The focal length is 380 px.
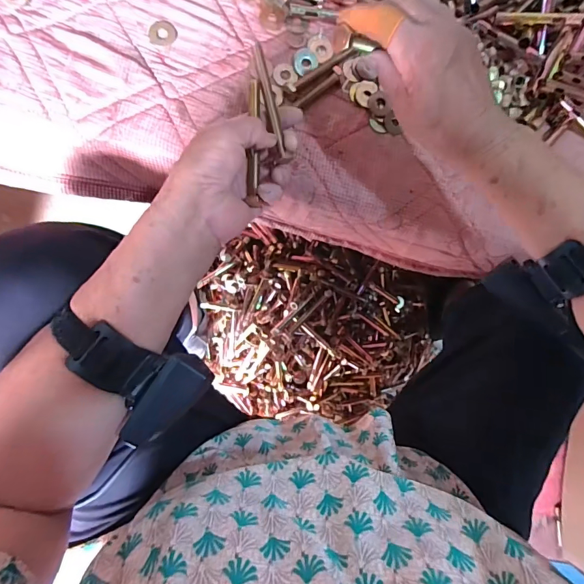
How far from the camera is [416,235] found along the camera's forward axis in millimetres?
404

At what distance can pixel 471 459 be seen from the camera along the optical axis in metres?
0.453

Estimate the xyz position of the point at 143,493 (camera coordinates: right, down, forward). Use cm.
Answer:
(-13.1, 17.7, 34.3)

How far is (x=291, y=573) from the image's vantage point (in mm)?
234

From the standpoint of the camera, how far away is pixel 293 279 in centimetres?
65.2

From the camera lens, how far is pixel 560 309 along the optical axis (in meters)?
0.303

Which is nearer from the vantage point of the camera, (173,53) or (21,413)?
(21,413)

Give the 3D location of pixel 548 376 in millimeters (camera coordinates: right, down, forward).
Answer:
(270, 89, 400)

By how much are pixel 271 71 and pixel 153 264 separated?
0.241 m

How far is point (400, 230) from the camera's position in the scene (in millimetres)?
404

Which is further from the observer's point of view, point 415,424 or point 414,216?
point 415,424

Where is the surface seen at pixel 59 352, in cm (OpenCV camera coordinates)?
(-15.2, 4.0, 25.4)

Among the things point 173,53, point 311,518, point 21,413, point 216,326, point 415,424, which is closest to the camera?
point 21,413

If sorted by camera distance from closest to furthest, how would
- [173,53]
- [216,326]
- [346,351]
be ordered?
[173,53] < [346,351] < [216,326]

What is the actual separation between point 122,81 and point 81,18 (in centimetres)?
7.5

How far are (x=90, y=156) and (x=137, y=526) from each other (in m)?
0.319

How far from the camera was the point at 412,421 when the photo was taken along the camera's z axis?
48.9 cm

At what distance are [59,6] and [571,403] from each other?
62.5cm

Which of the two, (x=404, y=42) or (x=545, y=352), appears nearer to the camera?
(x=404, y=42)

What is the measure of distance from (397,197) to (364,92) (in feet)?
0.369

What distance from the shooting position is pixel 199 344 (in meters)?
0.721

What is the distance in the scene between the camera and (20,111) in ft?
1.113

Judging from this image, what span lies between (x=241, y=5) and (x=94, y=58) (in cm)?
15.2
